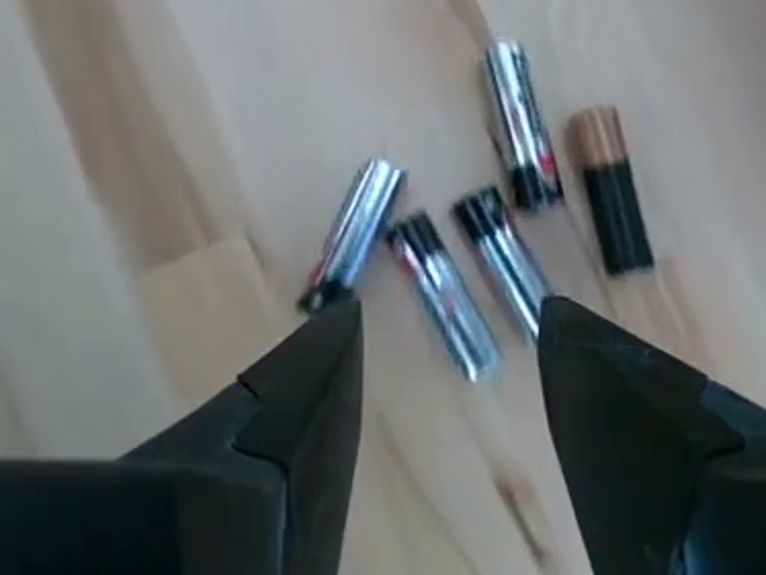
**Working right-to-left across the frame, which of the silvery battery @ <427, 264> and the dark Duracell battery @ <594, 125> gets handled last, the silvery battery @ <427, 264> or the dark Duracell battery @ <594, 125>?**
The silvery battery.

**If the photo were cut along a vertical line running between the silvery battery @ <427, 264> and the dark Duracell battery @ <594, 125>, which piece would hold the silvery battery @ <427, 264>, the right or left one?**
Left.

